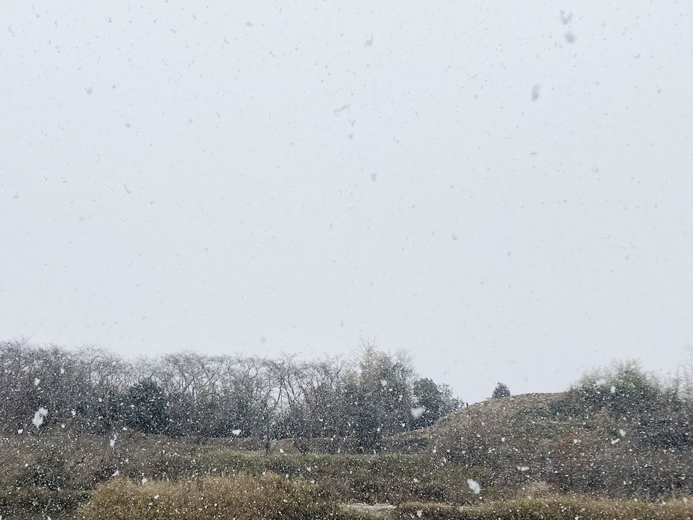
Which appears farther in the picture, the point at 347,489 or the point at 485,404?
the point at 485,404

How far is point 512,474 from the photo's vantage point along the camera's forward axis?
150 feet

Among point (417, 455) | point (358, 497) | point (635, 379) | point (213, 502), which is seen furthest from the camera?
point (635, 379)

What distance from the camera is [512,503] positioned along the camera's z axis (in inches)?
1438

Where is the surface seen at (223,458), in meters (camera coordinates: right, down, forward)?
(-8.69, 14.05, 44.96)

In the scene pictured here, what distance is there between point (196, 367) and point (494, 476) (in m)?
31.0

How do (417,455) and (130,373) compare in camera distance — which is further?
(130,373)

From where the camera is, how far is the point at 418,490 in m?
42.2

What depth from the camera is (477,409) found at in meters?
61.7

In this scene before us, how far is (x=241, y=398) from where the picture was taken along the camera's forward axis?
195ft

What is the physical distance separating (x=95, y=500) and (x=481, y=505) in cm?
2129

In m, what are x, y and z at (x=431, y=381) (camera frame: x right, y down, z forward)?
(8.38, 12.32, 65.54)

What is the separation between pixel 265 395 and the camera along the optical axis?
204 ft

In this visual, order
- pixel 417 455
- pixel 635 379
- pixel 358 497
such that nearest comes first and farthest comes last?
pixel 358 497, pixel 417 455, pixel 635 379

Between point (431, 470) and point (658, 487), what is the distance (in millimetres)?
14430

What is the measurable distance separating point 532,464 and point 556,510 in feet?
40.1

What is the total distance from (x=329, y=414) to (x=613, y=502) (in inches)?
1061

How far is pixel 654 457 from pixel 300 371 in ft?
103

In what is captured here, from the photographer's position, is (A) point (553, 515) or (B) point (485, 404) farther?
(B) point (485, 404)

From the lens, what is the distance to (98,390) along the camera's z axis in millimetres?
56865

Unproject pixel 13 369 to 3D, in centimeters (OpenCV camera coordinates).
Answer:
(-3046, 1014, 5732)

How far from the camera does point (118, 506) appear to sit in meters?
33.0

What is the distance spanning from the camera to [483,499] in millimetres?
41617
